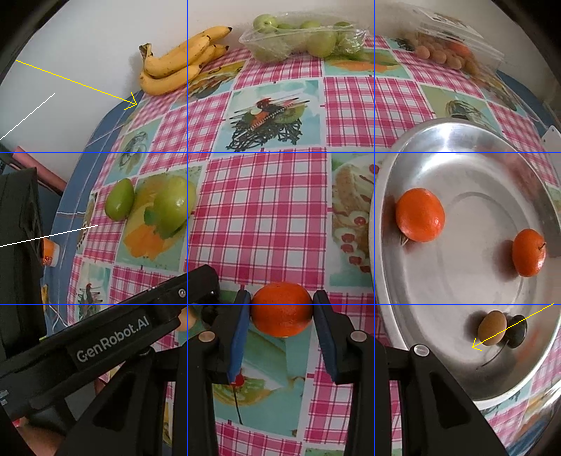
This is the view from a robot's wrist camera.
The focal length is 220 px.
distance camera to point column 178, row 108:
0.271 m
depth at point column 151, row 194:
0.226 m
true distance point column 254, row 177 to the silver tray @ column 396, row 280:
0.145 m
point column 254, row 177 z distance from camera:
0.190 m
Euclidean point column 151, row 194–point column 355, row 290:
0.245 m
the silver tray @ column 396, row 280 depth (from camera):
0.125 m
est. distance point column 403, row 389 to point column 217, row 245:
0.167 m
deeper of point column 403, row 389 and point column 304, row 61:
point column 304, row 61
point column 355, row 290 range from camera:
0.142 m
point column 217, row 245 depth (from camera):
0.180 m
